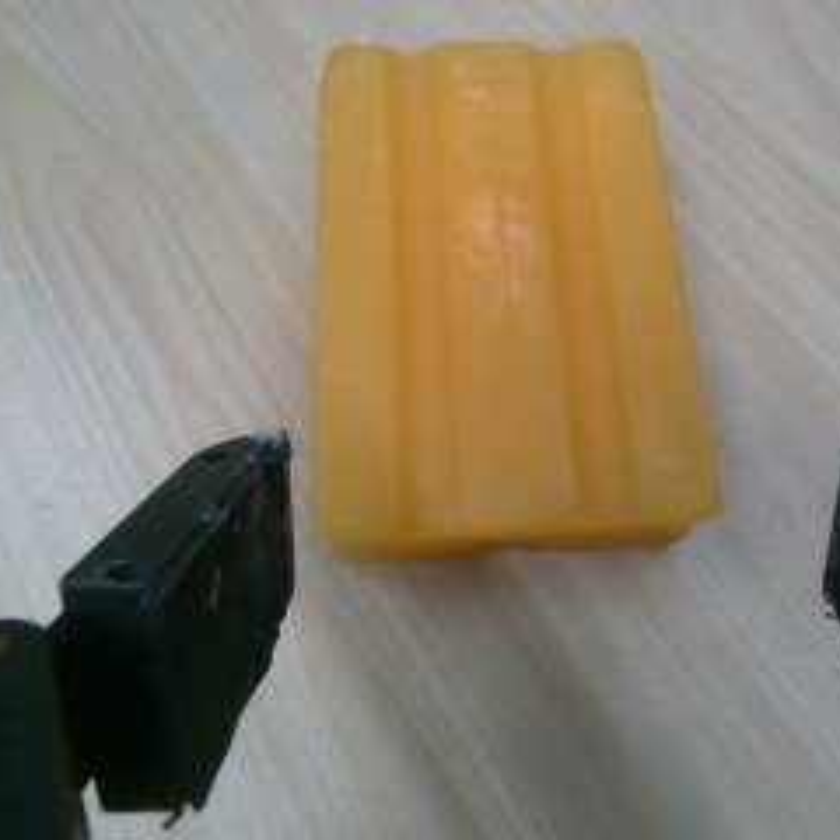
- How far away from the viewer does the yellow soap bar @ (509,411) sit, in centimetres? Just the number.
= 13.7
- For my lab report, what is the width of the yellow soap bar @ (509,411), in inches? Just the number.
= 2.7
